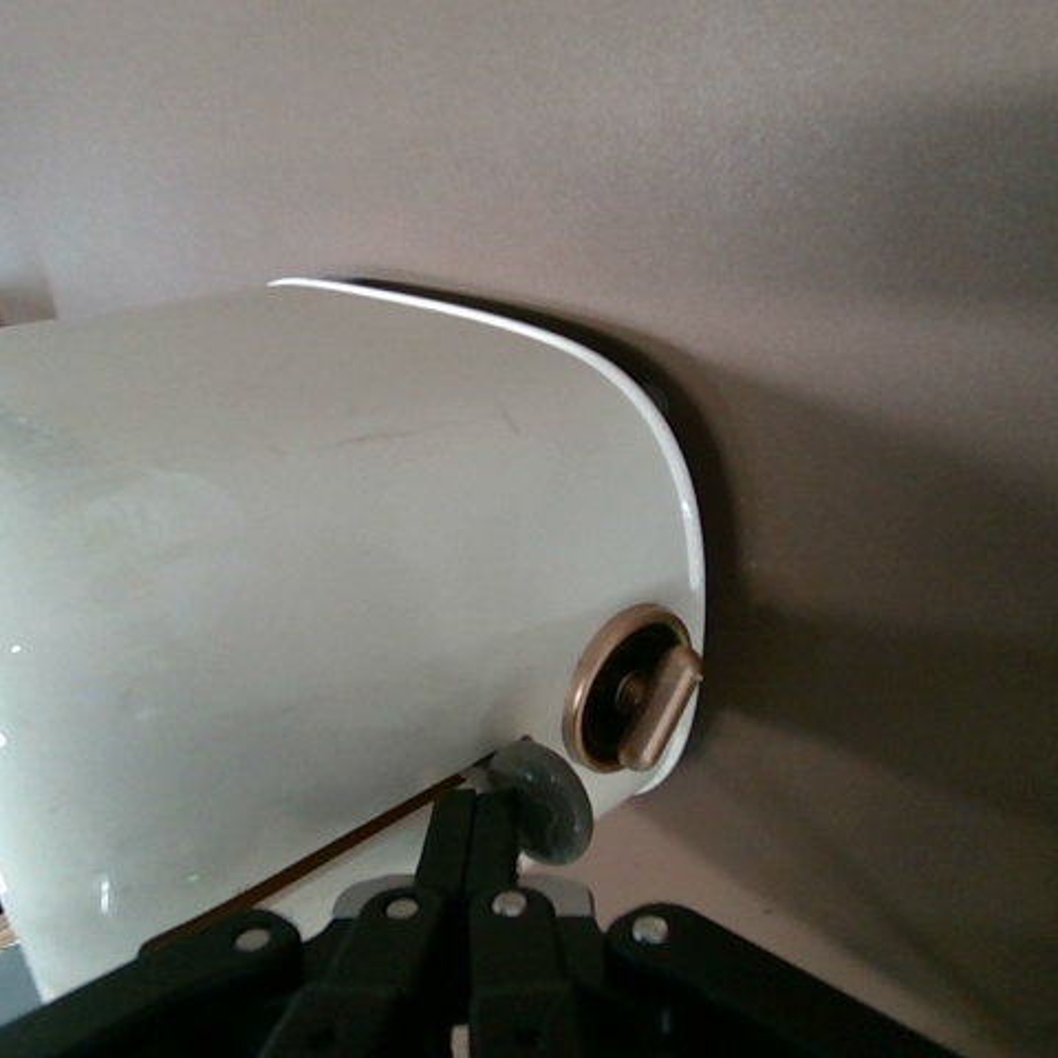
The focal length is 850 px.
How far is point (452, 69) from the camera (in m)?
0.23
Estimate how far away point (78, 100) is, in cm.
46.3
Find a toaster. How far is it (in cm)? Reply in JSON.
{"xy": [265, 618], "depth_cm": 13.4}
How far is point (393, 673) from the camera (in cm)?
14.6
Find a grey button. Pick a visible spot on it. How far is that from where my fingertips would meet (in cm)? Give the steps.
Where the fingertips would meet: at (485, 822), depth: about 15.5 cm
Grey button: at (543, 799), depth: about 15.1 cm
Ahead = object depth - fingertip depth = 15.1 - 15.5 = -0.4 cm
Right of the fingertips: about 1.1 cm
Down from the fingertips: about -0.6 cm
Straight-line distance = sqrt(ahead^2 + right^2 + down^2) = sqrt((-0.4)^2 + 1.1^2 + (-0.6)^2) = 1.3 cm
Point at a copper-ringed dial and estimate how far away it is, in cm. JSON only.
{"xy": [631, 691], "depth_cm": 18.4}
